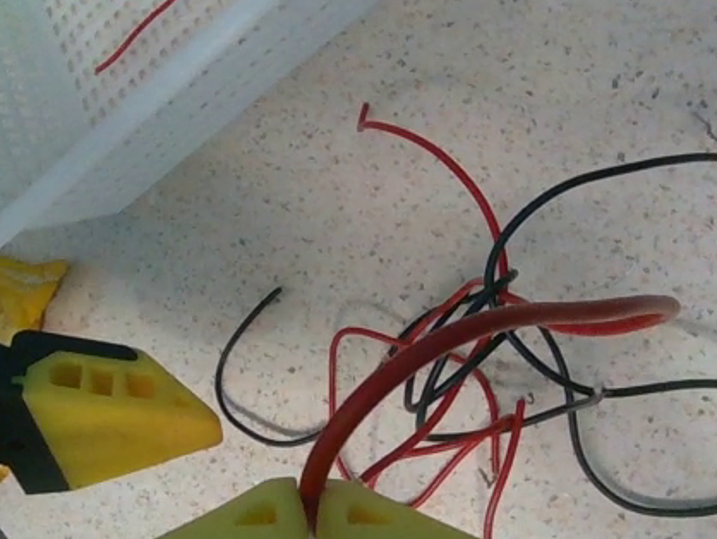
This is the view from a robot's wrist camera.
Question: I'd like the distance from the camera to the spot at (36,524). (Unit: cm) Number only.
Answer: 41.3

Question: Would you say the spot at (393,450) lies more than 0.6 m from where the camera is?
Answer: No.

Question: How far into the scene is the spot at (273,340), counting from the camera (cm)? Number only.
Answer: 34.8

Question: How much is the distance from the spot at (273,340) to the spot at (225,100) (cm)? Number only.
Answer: 12.4

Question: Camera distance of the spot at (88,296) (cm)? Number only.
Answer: 40.7

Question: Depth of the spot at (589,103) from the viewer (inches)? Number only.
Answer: 11.4

